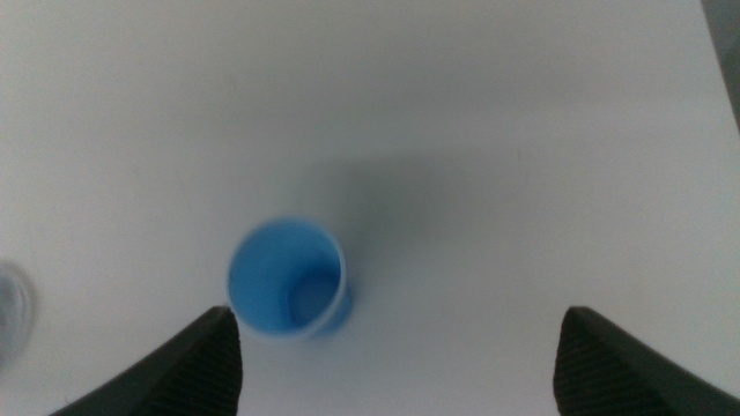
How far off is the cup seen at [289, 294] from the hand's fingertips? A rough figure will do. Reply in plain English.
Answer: Looks like 26 centimeters.
